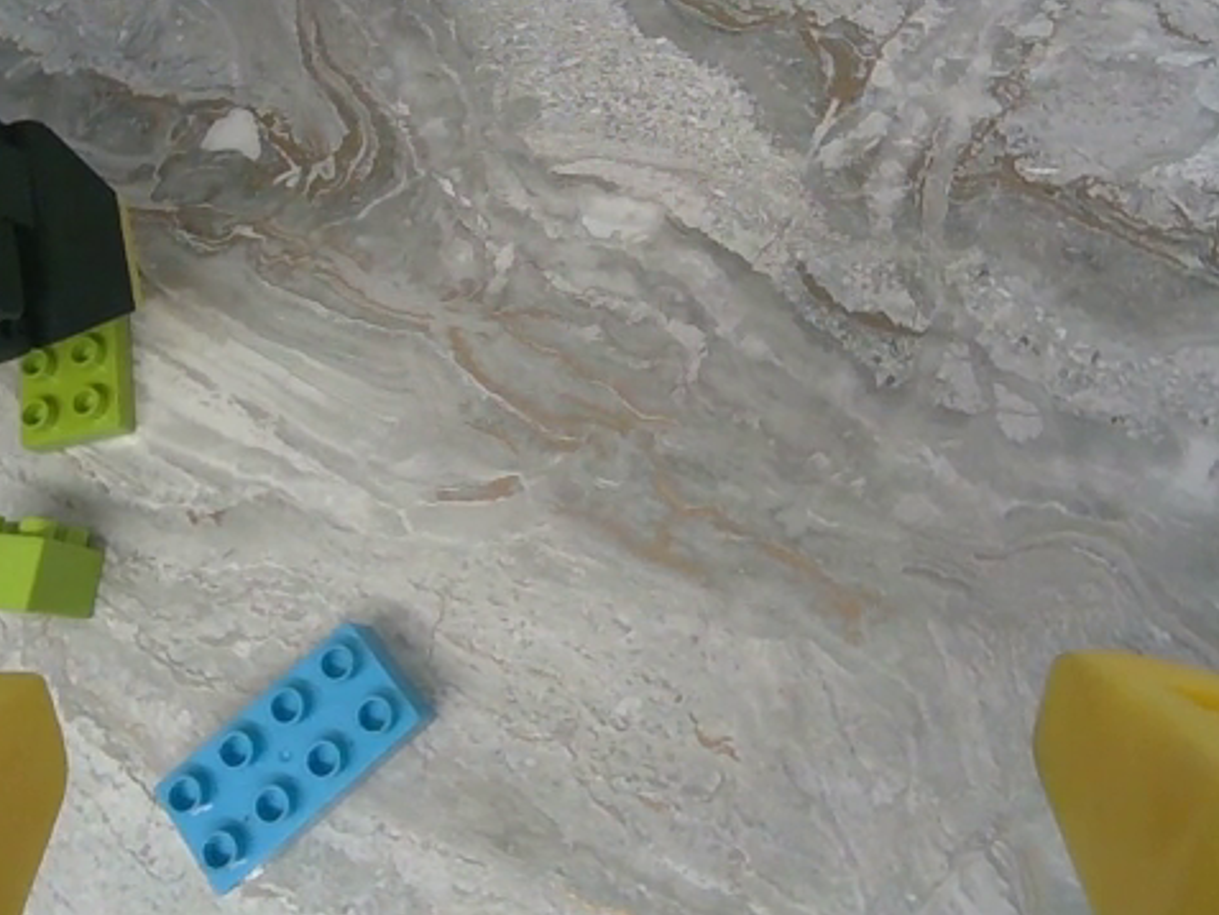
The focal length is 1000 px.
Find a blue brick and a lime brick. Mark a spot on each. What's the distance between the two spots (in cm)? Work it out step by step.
Blue brick: pixel (343, 709), depth ≈ 24.9 cm
Lime brick: pixel (77, 382), depth ≈ 29.9 cm
Gap in the image plane ≈ 12.0 cm
Depth gap = 29.9 − 24.9 = 5.0 cm
Total distance = √(gap in the image plane² + depth gap²) = √(12.0² + 5.0²) = 13.0 cm
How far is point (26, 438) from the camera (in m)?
0.293
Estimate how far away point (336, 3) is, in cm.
34.6
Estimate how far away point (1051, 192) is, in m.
0.290
